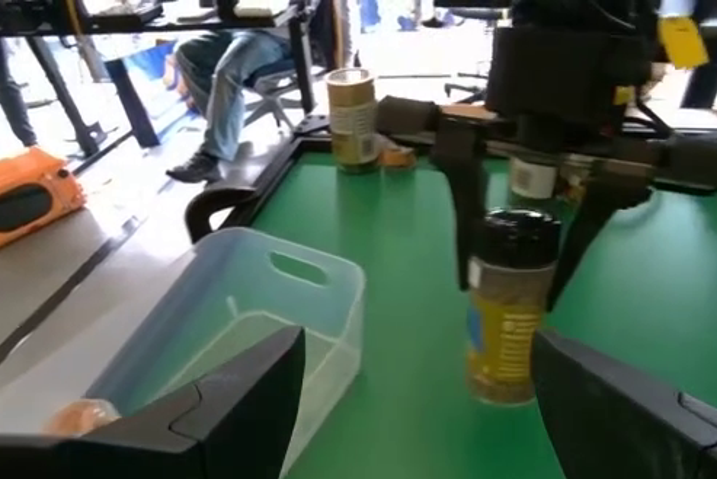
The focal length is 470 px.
1. left/right distance from the fingertips to the dark-lidded spice jar at (506, 303)
Measure in inches.
2.2 inches right.
2. How far must you still advance to be level with the dark-lidded spice jar at (506, 303)? Measure in inches.
Approximately 5.0 inches.
